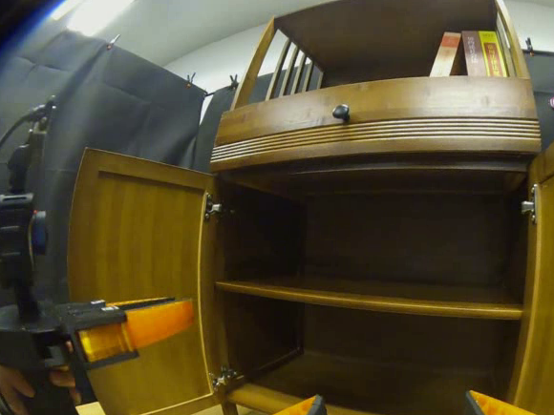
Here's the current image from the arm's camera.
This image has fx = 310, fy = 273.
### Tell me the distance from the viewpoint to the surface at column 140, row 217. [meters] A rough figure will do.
0.48

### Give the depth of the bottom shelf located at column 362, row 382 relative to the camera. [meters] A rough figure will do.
0.62

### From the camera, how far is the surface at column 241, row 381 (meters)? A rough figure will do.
0.61

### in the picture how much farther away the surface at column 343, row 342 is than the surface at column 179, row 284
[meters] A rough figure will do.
0.26

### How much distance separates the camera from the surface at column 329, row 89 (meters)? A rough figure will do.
0.49

